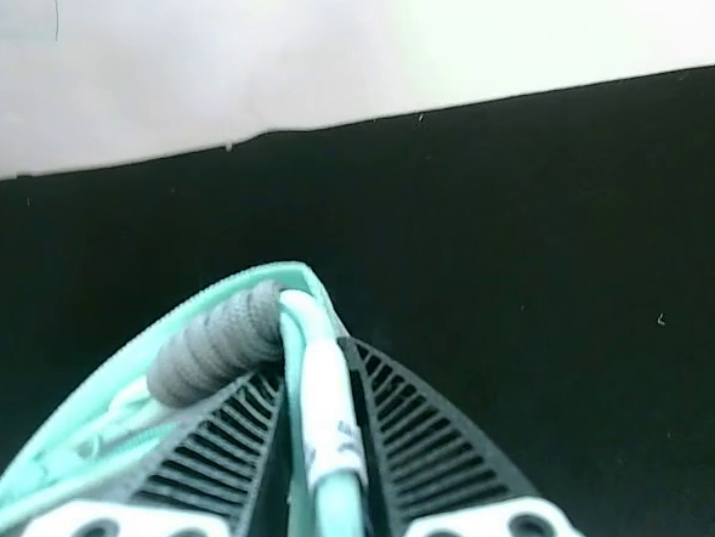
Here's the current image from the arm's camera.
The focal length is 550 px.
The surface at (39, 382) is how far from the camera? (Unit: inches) 21 in
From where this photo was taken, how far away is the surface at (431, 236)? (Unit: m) 0.40 m
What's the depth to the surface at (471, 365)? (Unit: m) 0.35 m
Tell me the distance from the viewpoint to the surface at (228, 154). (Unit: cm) 53 cm
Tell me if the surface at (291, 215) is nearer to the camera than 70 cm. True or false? true
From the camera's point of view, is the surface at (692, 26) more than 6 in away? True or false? true
